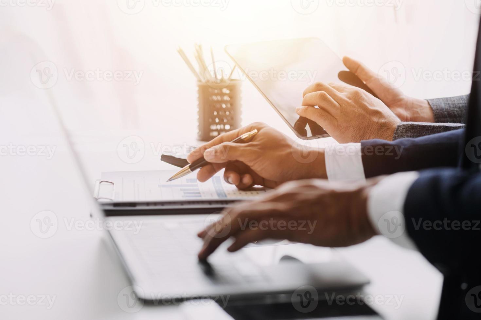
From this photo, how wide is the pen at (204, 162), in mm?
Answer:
10 mm
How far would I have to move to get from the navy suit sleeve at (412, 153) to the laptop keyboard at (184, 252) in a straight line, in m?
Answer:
0.313 m
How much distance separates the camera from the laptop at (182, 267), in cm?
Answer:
58.3 cm
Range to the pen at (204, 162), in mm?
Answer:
774 mm
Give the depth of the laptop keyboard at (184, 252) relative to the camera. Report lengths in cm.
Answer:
60.7 cm
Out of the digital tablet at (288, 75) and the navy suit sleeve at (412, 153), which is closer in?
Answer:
the navy suit sleeve
